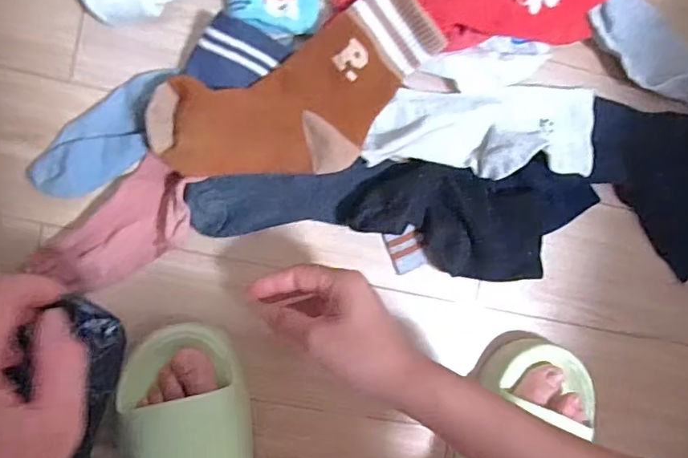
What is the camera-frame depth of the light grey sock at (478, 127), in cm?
47.1
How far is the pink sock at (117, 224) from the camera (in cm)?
44.5
